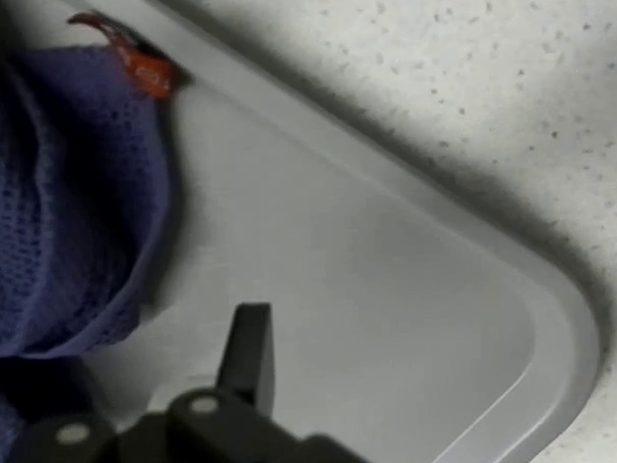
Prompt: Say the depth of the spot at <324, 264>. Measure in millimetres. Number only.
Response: 268

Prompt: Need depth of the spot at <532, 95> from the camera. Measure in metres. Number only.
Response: 0.24

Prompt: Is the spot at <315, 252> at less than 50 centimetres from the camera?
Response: Yes.

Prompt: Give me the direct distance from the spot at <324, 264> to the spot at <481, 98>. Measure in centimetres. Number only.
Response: 8

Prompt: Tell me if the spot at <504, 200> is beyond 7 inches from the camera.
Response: Yes.

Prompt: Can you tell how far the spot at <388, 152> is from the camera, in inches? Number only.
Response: 9

